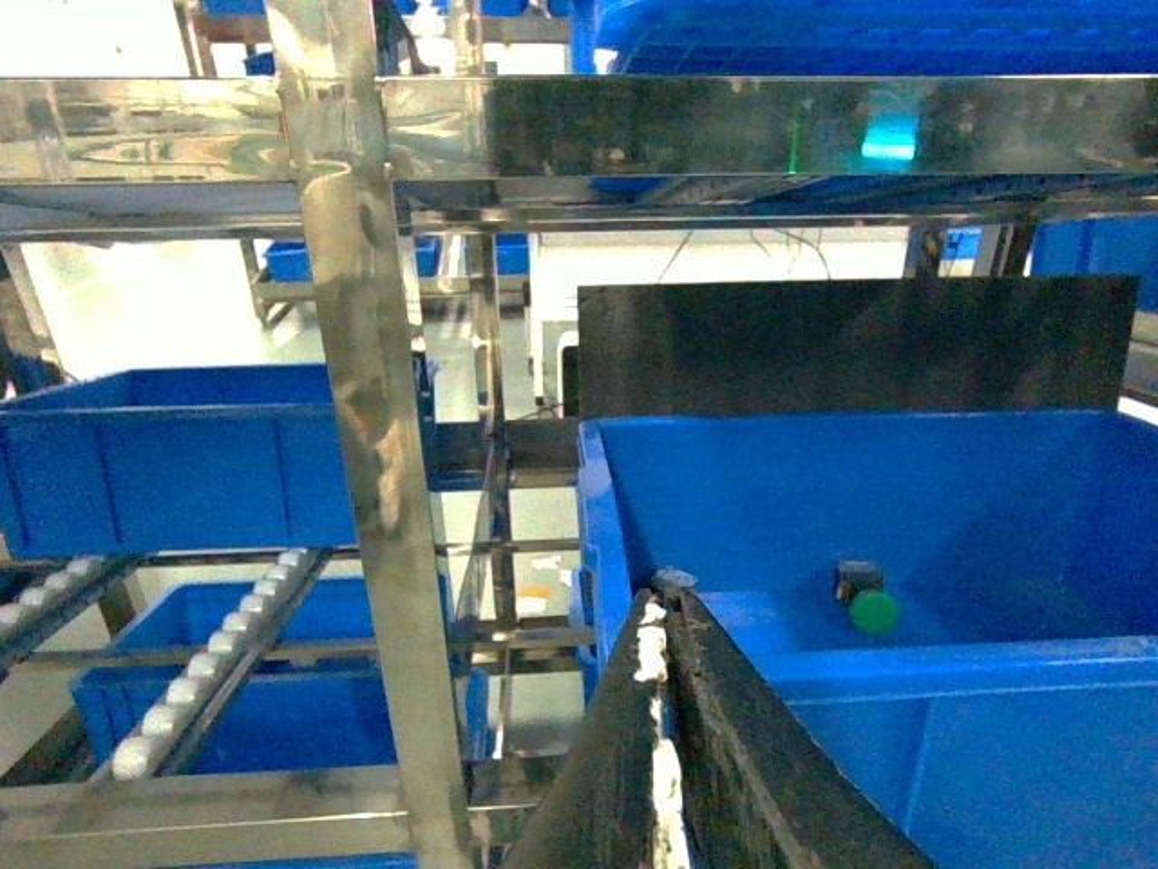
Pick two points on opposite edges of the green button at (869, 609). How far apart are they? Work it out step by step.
Actual size ≈ 3.6 cm
Edges: (853, 601), (895, 622)
Apparent size = √((895 − 853)² + (622 − 601)²) = 47 px
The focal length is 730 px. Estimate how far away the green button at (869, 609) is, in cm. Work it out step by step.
Distance = focal length × actual size / apparent size = 730 × 3.6 / 47 = 55.9 cm
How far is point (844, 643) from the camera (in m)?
0.58
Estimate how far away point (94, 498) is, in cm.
78.3
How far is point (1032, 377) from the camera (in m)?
0.64
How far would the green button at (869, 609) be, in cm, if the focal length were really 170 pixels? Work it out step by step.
Distance = focal length × actual size / apparent size = 170 × 3.6 / 47 = 13.0 cm
